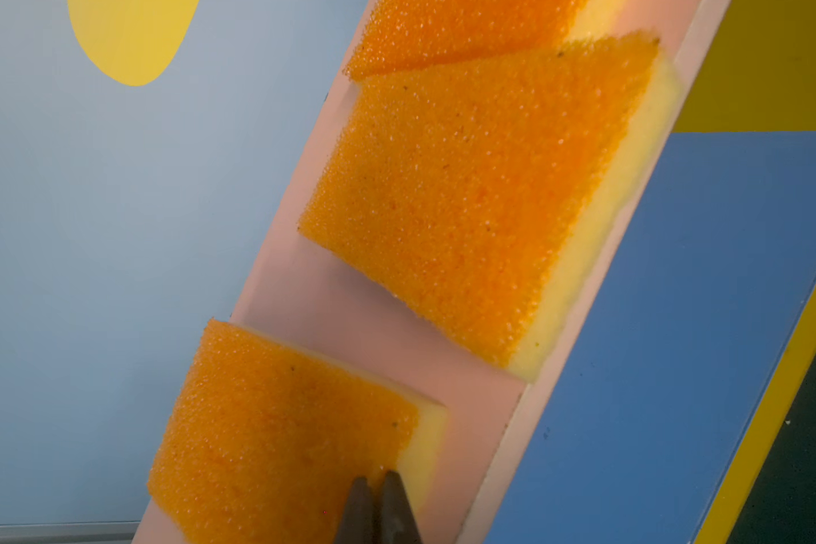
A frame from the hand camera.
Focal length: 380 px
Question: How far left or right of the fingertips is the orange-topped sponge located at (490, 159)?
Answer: right by 3.2 centimetres

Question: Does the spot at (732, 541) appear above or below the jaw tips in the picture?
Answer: below

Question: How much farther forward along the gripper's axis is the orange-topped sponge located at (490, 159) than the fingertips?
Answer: approximately 3.9 centimetres

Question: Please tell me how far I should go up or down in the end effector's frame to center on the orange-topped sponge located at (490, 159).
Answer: up by 6.8 centimetres

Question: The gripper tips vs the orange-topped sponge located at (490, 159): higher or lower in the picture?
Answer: lower

